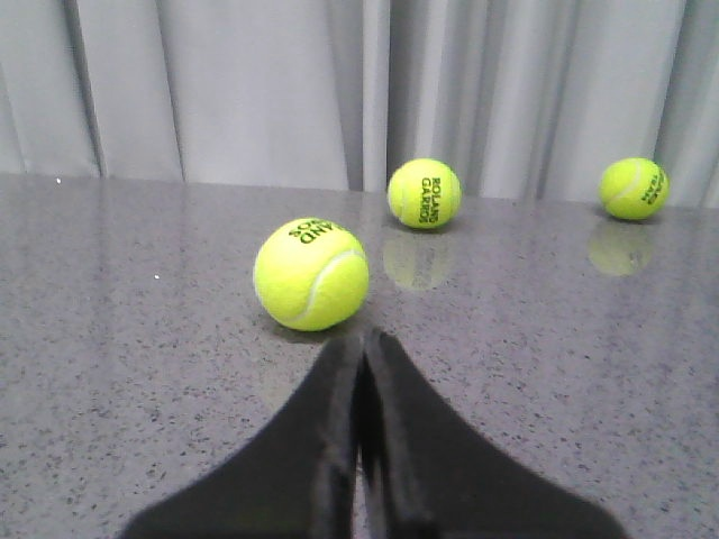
From the image, the width of the tennis ball near 310,275 is estimated at 0.07 metres.
